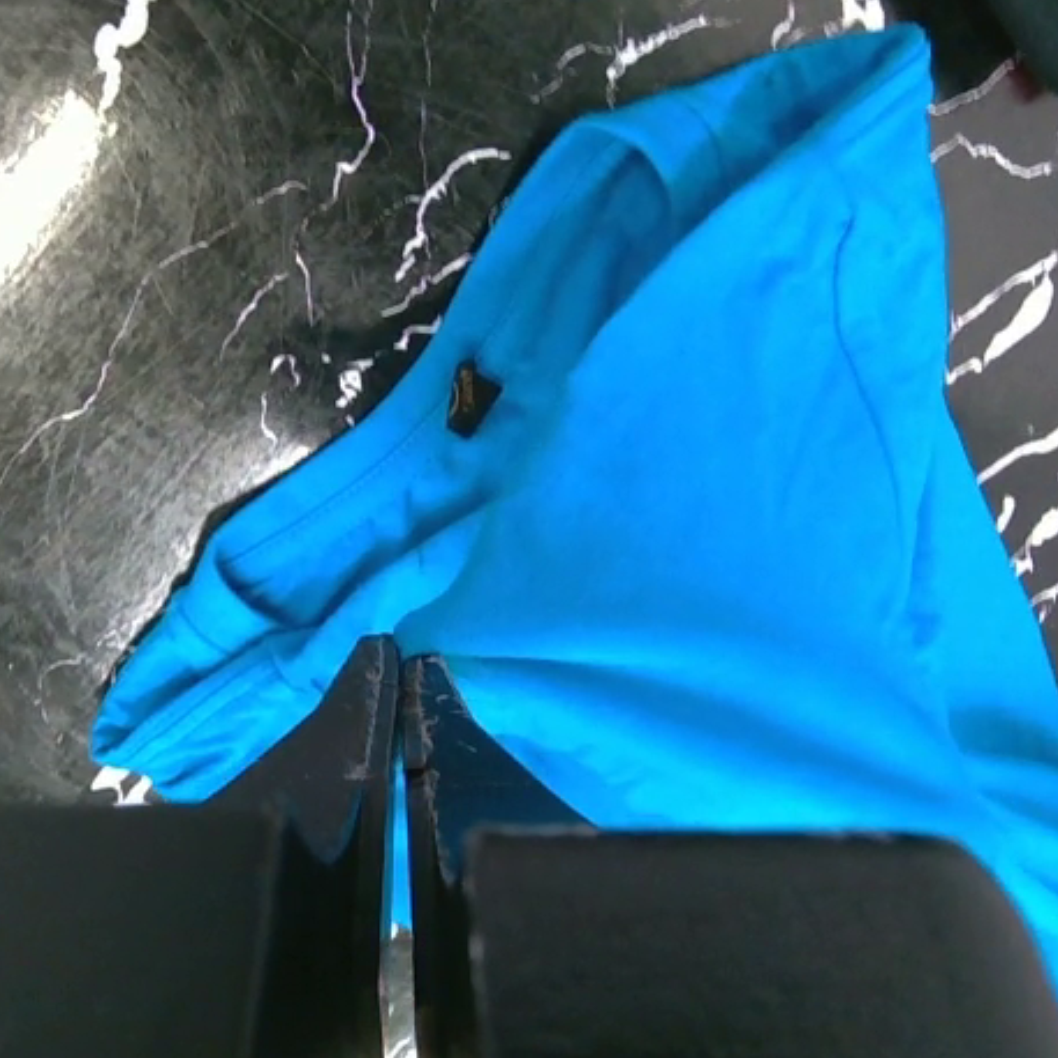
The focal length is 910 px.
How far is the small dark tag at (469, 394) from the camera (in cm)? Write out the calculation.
Real span ≈ 1.6 cm
Opposite edges: (449, 426), (482, 375)
Apparent span = √((482 - 449)² + (426 - 375)²) = 61 px
Distance from the camera = focal length × real span / apparent span = 910 × 1.6 / 61 = 23.9 cm
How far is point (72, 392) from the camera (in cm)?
22.3
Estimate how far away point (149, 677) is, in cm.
24.6
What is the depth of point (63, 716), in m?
0.257
